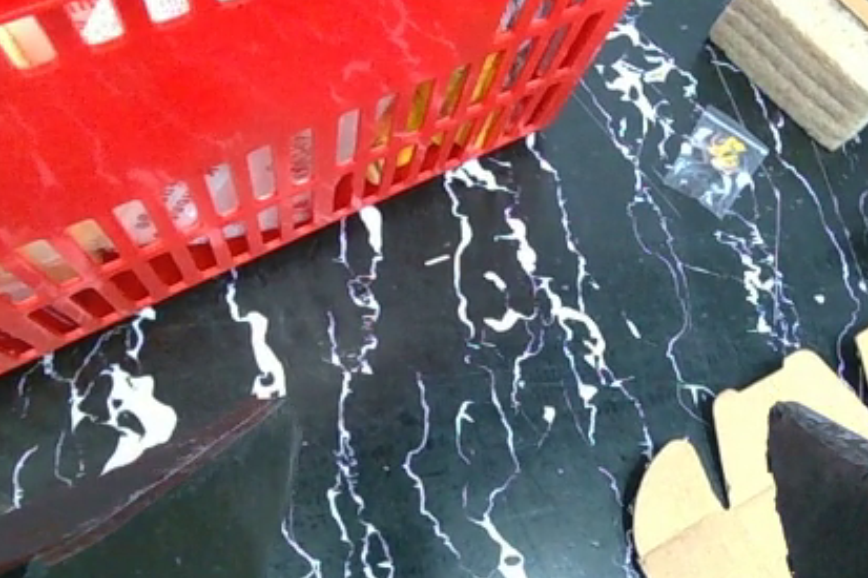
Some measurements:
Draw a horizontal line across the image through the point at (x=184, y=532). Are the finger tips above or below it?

Above

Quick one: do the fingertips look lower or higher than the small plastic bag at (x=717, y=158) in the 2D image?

Lower

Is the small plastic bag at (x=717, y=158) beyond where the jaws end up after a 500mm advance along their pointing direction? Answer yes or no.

No

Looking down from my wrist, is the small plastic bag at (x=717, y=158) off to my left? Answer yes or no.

No

